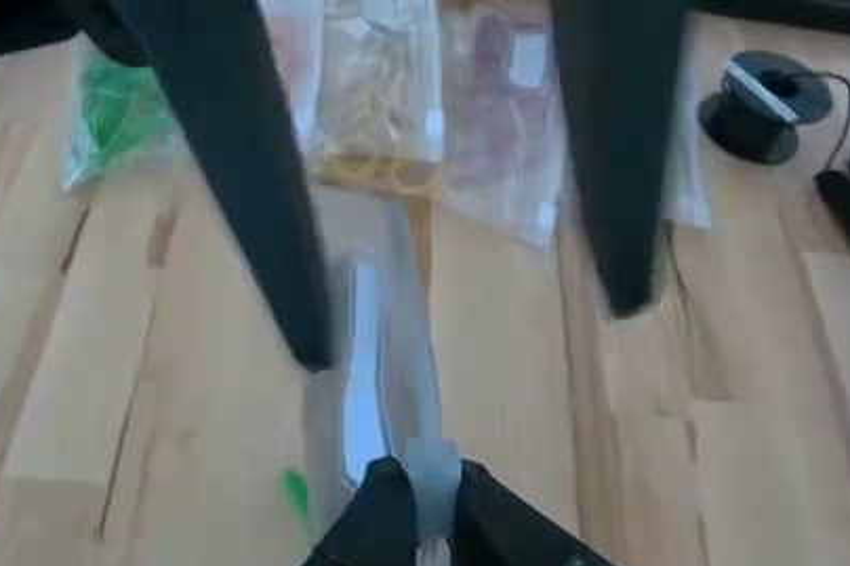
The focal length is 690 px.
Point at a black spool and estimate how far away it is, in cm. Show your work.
Pixel: (750, 133)
Edge pixels: (732, 155), (797, 62)
Span in the image = sqrt((797 - 732)**2 + (155 - 62)**2) = 113 px
Real span ~ 7.2 cm
Depth = focal length * real span / span in the image = 690 * 7.2 / 113 = 44.0 cm
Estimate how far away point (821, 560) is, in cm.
30.6
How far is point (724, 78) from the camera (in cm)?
42.8
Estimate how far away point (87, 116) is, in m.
0.365
